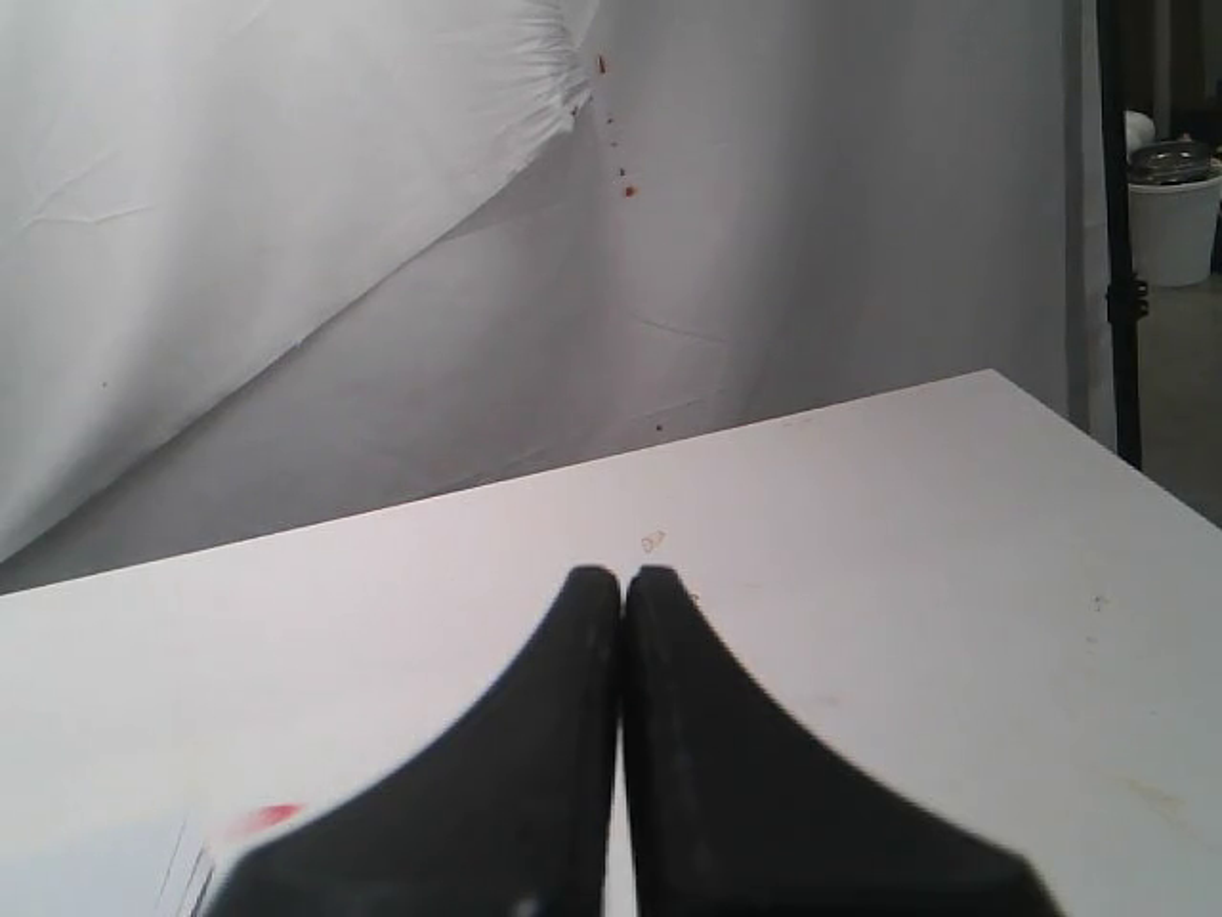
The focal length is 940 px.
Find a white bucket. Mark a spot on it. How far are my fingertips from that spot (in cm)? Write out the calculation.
Where the fingertips would meet: pixel (622, 684), depth: about 12.0 cm
White bucket: pixel (1173, 218), depth: about 238.4 cm
Forward = object depth - fingertip depth = 238.4 - 12.0 = 226.4 cm
Right of the fingertips: about 141.0 cm
Down from the fingertips: about -53.9 cm
Total distance = sqrt(forward^2 + right^2 + down^2) = sqrt(226.4^2 + 141.0^2 + (-53.9)^2) = 272.1 cm
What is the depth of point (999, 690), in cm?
40.9
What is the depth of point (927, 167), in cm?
94.7
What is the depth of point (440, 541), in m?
0.62
